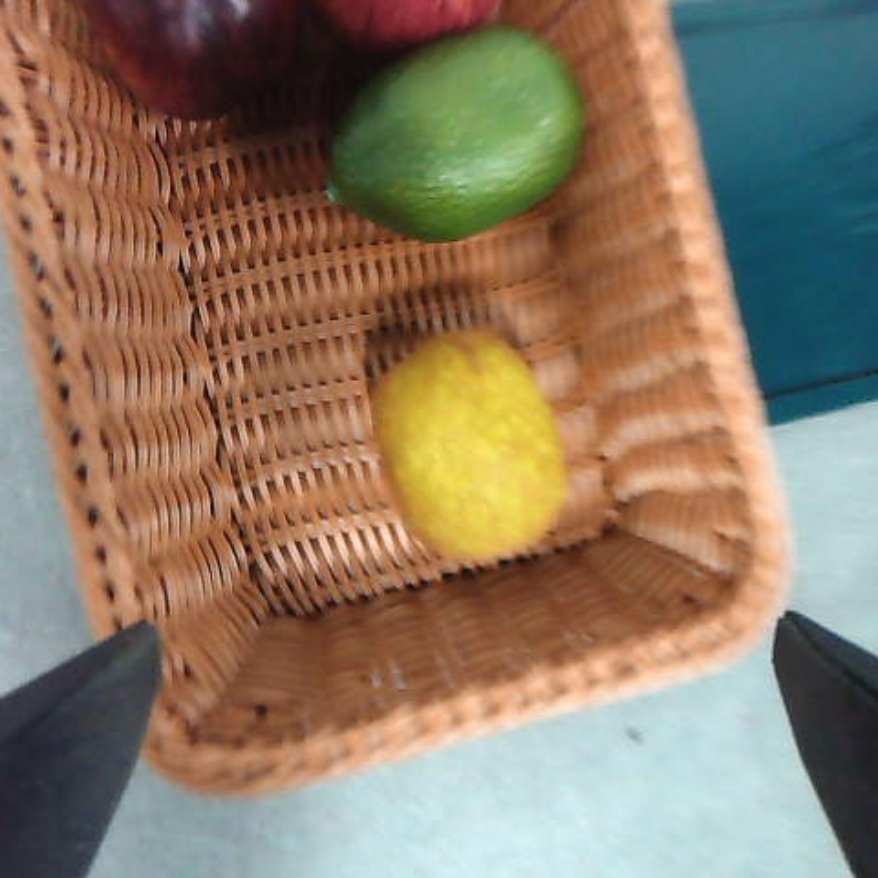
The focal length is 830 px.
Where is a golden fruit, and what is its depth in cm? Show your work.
Position in the image: (469, 447)
Opposite edges: (434, 338), (510, 557)
Size in the image = sqrt((510 - 434)^2 + (557 - 338)^2) = 232 px
Real size ≈ 7.0 cm
Distance from the camera = focal length * real size / size in the image = 830 * 7.0 / 232 = 25.0 cm
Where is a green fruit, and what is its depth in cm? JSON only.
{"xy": [458, 134], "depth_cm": 24.1}
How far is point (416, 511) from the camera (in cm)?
24.3
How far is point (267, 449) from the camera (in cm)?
27.9
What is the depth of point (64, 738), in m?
0.098
